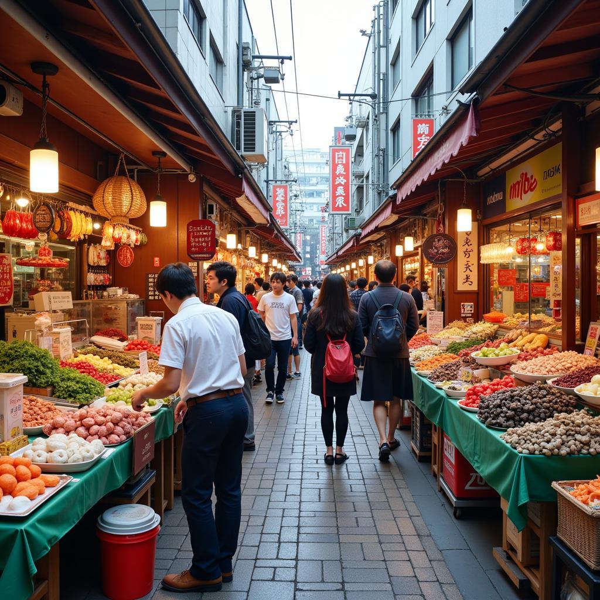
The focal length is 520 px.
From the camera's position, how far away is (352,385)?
6.17m

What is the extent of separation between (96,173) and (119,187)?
4.63 ft

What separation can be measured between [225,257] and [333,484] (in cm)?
995

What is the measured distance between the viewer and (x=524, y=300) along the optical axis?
27.4ft

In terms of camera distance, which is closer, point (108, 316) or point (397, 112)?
point (108, 316)

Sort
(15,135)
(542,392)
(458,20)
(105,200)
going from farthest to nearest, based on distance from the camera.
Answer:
(458,20) > (105,200) > (15,135) > (542,392)

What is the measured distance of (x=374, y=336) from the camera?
6.23m

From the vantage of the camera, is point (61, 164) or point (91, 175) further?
point (91, 175)

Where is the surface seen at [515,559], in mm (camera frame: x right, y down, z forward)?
(1559, 1878, 3781)

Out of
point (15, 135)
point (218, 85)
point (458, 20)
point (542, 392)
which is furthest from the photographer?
point (218, 85)

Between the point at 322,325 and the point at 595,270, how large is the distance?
10.9 ft

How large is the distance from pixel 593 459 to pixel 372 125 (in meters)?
25.6

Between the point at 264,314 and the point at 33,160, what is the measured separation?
229 inches

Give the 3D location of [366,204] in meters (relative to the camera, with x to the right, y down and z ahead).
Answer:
(4.18, -5.99, 32.84)

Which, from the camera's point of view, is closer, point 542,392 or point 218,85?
point 542,392

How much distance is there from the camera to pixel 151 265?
9578 millimetres

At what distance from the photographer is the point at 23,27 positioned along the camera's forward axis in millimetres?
3854

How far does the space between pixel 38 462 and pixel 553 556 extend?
331cm

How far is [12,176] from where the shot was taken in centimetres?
631

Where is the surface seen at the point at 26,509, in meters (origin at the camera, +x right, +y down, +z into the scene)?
(-1.43, 1.09, 2.72)

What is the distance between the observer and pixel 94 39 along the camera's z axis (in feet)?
14.0

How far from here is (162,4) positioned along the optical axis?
11117mm

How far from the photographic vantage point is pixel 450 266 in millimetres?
10391
